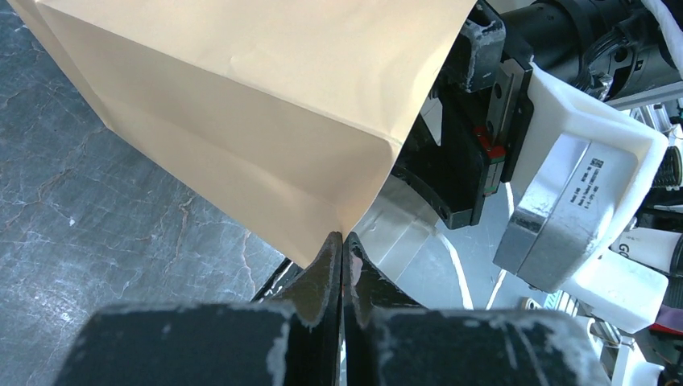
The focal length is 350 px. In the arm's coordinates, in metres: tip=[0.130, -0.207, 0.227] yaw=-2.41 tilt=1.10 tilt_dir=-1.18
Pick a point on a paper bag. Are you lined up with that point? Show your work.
Paper bag: pixel (264, 92)
Where the gripper would land, going straight down: (217, 237)
Gap right in the image ≈ -0.044 m (measured in the arm's xy plane; from this camera angle, the point appears right of the landing spot)
Gap up in the image ≈ 0.046 m
Image right, in the arm's axes = (cos(yaw), sin(yaw)) = (cos(-2.41), sin(-2.41)) = (-0.744, -0.668)
Image up, in the arm's axes = (-sin(yaw), cos(yaw)) = (0.668, -0.744)
Move = gap right × image right + gap up × image up = -0.044 × (-0.744, -0.668) + 0.046 × (0.668, -0.744) = (0.063, -0.005) m
Goal = tip + move = (0.130, -0.207) + (0.063, -0.005) = (0.193, -0.212) m
Distance to move = √(0.063² + (-0.005)²) = 0.063 m
Lined up (within 0.02 m)? 0.063 ≥ 0.02, so no
